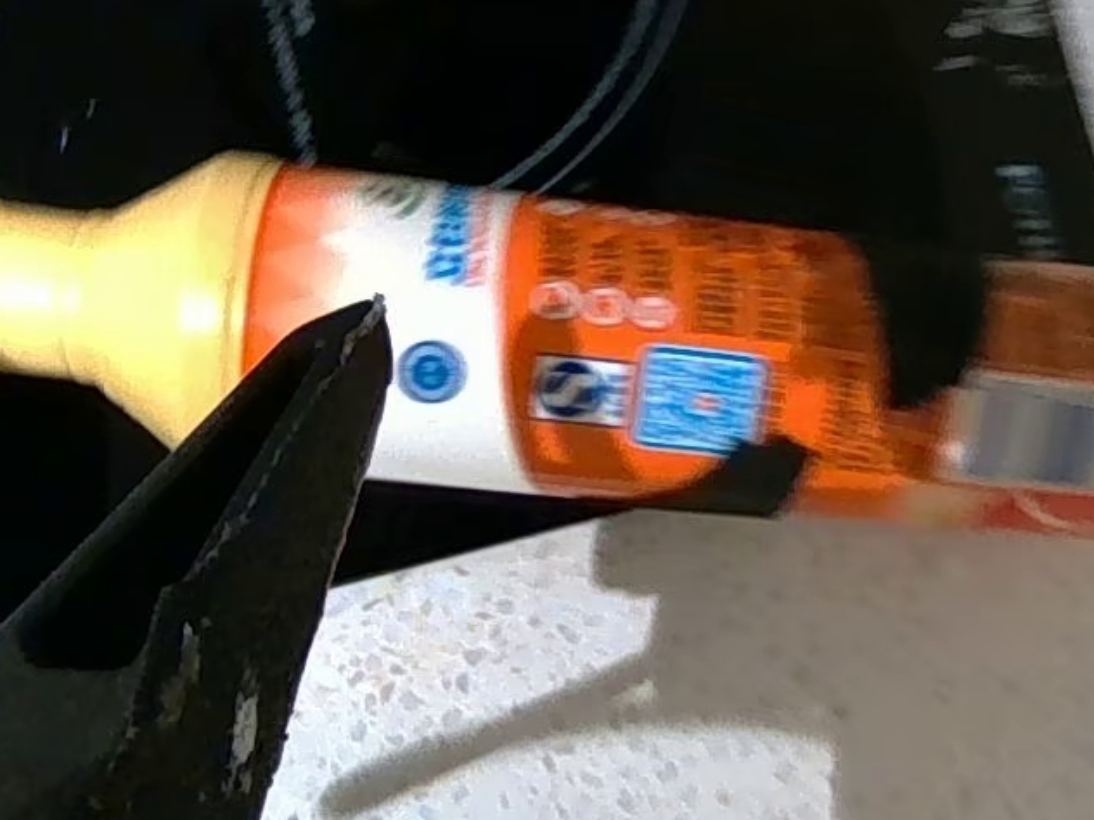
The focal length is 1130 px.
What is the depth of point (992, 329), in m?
0.194
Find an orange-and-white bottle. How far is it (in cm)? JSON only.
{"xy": [629, 339], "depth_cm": 18.1}
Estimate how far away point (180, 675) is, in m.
0.074
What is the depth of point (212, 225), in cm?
17.2
